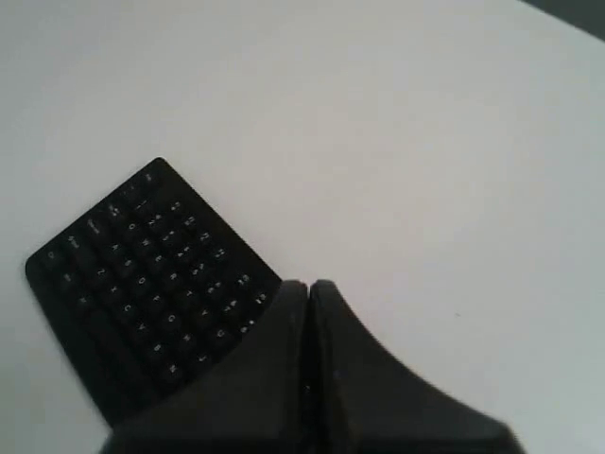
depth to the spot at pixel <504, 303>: 33 cm
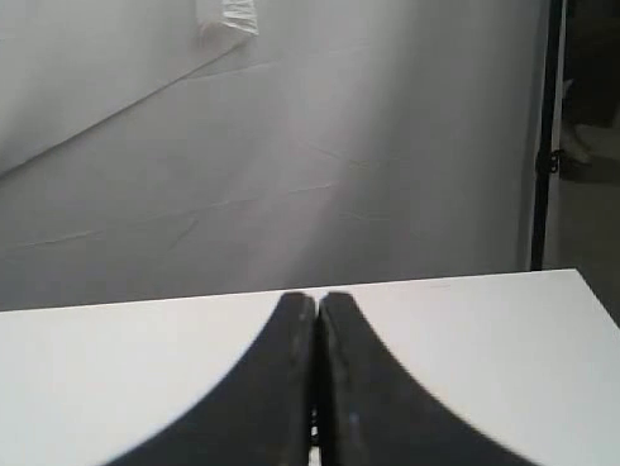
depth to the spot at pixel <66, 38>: 96 cm
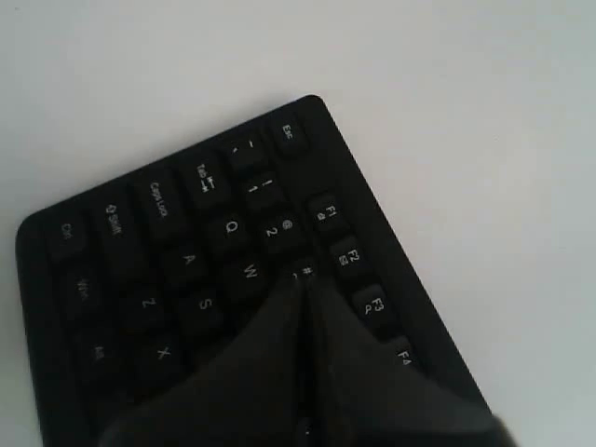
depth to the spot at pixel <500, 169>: 19 cm
